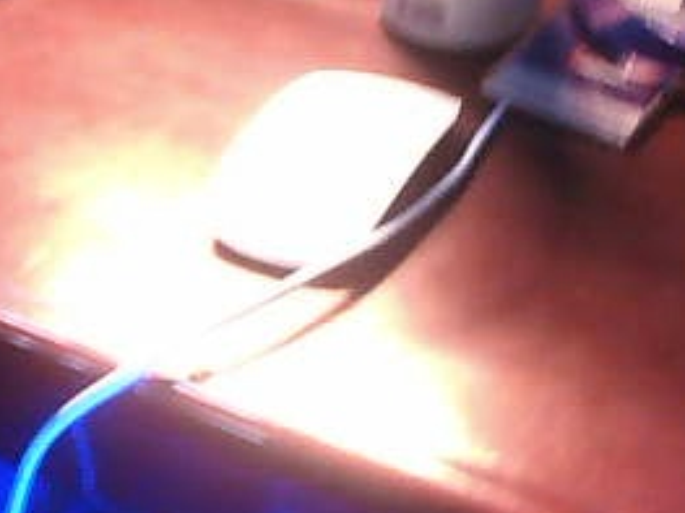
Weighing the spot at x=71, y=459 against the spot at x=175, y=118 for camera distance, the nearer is the spot at x=71, y=459.
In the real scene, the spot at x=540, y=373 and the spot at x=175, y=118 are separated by seven inches, point to point.
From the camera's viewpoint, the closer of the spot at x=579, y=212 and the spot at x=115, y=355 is the spot at x=115, y=355.
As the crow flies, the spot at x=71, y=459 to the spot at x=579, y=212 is seven inches.
